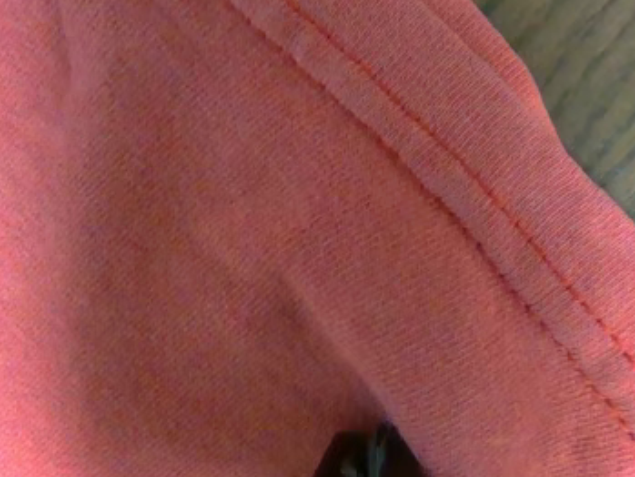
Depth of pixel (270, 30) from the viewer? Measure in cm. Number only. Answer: 8.6
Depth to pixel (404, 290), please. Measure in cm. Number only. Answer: 8.8
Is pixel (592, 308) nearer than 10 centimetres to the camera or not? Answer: yes
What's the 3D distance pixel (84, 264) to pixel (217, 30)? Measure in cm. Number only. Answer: 4.2
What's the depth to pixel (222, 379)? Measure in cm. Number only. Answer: 9.5
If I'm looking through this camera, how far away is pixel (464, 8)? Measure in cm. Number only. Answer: 8.1
